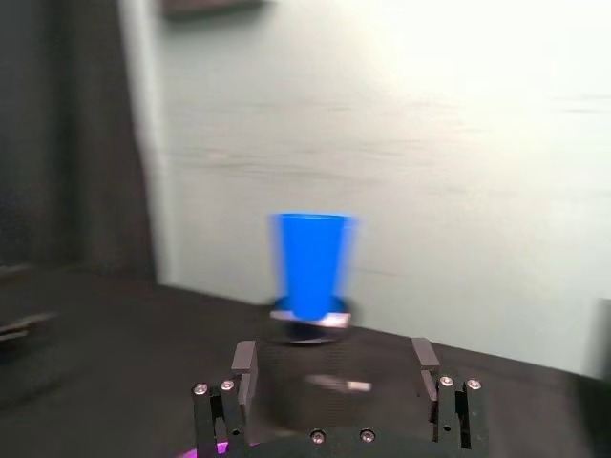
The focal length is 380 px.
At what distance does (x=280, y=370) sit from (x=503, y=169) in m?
0.532

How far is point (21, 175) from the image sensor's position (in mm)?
723

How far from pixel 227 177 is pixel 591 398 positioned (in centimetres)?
74.3

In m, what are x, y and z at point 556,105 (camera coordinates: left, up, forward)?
(-0.390, 0.193, 0.578)

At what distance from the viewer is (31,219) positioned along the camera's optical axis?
753 mm

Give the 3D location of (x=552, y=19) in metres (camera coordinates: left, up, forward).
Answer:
(-0.368, 0.313, 0.554)

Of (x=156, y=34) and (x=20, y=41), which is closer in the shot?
(x=20, y=41)

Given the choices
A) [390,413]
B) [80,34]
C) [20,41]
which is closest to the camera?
[390,413]

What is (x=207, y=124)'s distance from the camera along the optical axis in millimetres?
857

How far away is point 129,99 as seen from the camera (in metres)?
0.843

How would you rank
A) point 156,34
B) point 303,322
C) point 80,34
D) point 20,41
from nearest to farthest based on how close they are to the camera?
point 303,322 < point 20,41 < point 80,34 < point 156,34

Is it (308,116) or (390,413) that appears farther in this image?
(308,116)

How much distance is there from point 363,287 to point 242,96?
18.96 inches

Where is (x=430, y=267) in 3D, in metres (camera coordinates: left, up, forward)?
(-0.243, -0.074, 0.728)

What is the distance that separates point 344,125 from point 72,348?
56.8 cm

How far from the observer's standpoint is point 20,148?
0.713 meters

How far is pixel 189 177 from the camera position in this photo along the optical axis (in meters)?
0.921

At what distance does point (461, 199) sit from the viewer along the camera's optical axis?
2.201ft

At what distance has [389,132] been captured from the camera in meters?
0.693

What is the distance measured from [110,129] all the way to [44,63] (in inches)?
6.55

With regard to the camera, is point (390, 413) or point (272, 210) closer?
point (390, 413)

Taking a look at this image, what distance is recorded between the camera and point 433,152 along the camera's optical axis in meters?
0.670

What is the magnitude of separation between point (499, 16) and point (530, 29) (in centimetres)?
4.9
